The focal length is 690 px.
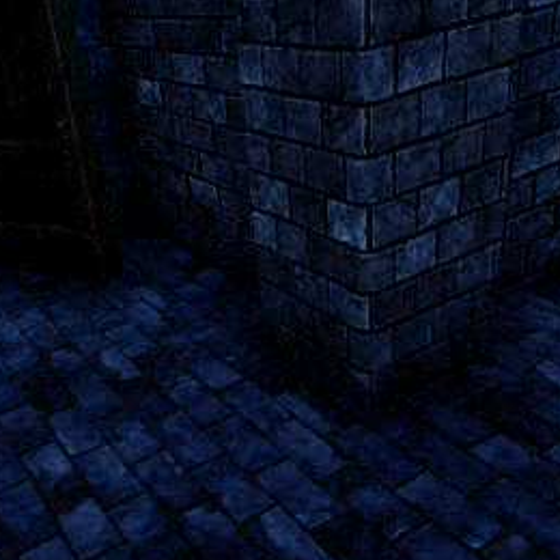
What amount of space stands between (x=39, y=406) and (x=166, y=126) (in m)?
2.04

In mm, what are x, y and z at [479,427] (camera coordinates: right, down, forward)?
(779, 611, 2976)

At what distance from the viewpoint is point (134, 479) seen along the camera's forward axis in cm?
275

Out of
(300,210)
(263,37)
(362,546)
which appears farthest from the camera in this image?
(300,210)

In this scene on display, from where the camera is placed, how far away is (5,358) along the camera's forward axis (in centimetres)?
365

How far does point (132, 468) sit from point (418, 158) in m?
1.68

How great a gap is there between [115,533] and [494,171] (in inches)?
82.7

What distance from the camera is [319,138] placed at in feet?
9.05

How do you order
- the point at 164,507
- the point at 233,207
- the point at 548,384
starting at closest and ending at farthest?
the point at 164,507, the point at 548,384, the point at 233,207

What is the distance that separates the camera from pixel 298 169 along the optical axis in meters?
2.93

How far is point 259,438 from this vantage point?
296cm

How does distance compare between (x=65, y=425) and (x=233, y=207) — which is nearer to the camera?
(x=65, y=425)

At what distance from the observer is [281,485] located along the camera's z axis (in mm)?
2699

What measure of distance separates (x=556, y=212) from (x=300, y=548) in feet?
7.94

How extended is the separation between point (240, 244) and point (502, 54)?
5.92ft

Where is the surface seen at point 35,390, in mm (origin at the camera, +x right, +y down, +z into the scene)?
(-1262, 575, 3351)

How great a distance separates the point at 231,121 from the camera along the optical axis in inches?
149

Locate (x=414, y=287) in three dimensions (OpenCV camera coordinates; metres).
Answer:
(0.53, 0.04, 3.00)

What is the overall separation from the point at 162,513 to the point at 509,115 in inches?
82.1

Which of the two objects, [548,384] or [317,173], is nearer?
[317,173]

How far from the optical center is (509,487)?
267cm

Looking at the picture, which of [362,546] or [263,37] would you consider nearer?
[362,546]

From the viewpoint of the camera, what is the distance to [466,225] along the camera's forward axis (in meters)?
3.06
